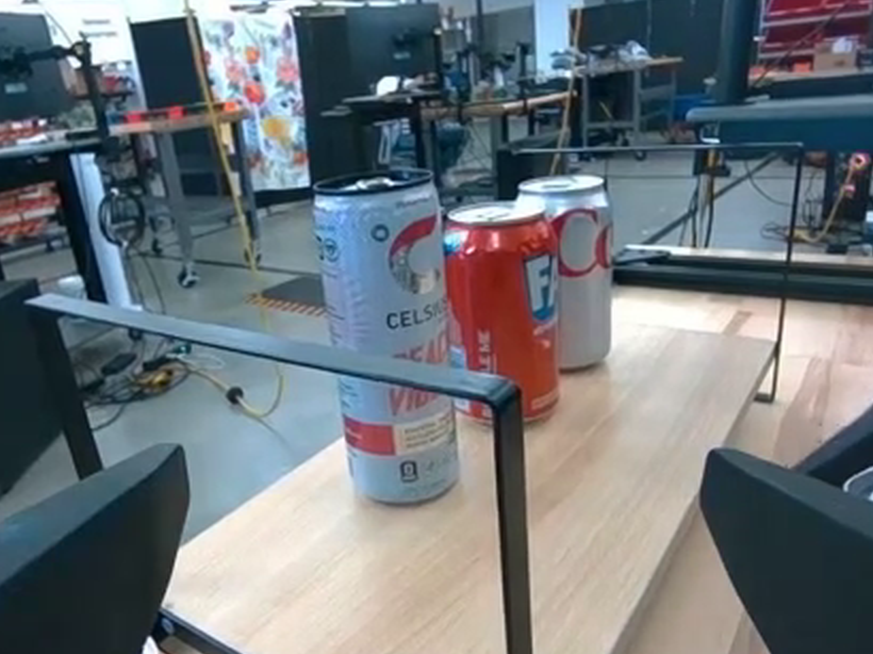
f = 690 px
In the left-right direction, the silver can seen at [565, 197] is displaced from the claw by 10.2 cm right.
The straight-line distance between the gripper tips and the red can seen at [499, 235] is 28.5 cm.
